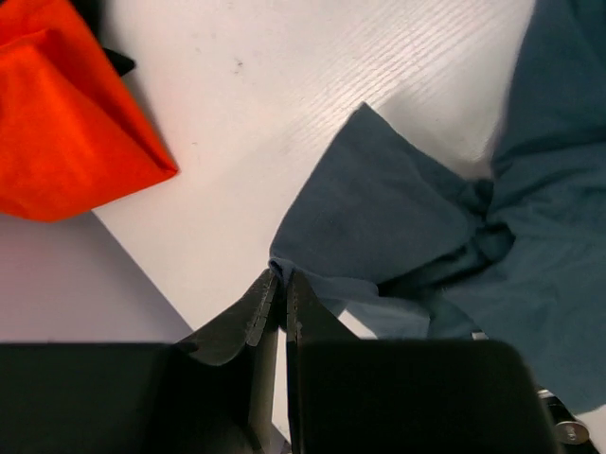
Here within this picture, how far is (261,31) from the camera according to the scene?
0.319 m

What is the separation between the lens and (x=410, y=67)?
0.291 meters

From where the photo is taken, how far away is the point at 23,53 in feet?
0.958

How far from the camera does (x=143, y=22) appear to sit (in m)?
0.352

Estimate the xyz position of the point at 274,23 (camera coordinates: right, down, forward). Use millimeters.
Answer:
(-22, -179, 313)

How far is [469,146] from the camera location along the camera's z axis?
0.984 feet

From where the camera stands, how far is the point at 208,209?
416 mm

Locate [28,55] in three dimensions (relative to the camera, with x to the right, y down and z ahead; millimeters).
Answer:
(-216, -142, 293)

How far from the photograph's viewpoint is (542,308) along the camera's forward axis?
11.46 inches

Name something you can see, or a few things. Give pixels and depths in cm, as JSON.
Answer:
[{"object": "orange t-shirt", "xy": [66, 124], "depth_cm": 32.8}, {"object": "slate-blue t-shirt", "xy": [379, 213], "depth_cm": 29.2}]

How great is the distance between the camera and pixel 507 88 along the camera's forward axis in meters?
0.272

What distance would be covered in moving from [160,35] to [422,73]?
0.810 ft

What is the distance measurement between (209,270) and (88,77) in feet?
0.783

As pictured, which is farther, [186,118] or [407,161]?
[186,118]

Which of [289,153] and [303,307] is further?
[289,153]

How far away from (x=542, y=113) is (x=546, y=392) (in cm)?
27.2

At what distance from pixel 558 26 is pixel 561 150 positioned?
0.268 ft

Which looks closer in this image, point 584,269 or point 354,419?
point 354,419
